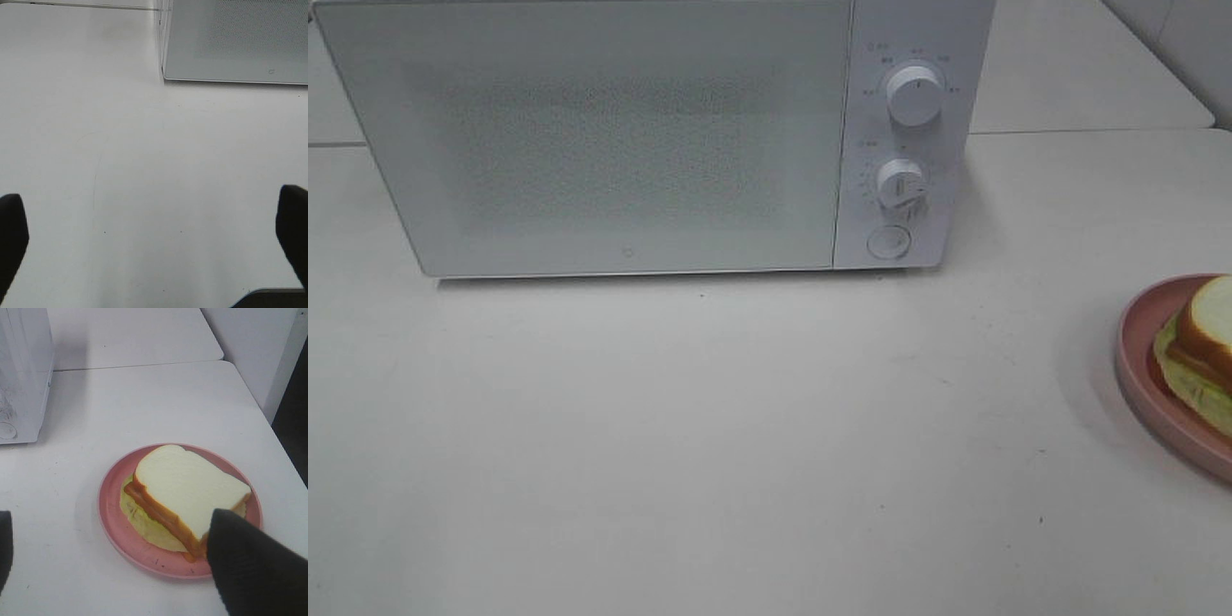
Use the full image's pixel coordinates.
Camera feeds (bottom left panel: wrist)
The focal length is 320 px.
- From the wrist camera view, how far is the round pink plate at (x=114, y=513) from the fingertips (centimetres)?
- Distance from the claw tips to the round pink plate at (x=114, y=513) is estimated at 32 cm.
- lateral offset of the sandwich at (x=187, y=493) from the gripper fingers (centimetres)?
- For the fingers to line up with the sandwich at (x=187, y=493), the hand should shift 10 cm to the right.
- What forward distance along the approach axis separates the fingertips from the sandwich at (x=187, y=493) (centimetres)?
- Only counting the approach direction, the sandwich at (x=187, y=493) is forward of the fingertip plane by 25 cm.
